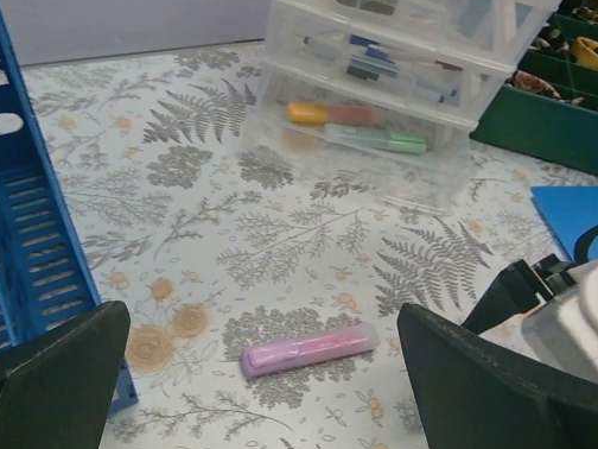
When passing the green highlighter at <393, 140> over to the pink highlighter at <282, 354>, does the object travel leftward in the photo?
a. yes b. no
a

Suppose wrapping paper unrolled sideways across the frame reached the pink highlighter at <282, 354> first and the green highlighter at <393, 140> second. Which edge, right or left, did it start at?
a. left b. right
a

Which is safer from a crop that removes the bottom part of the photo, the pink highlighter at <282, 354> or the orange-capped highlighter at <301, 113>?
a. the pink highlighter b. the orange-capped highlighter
b

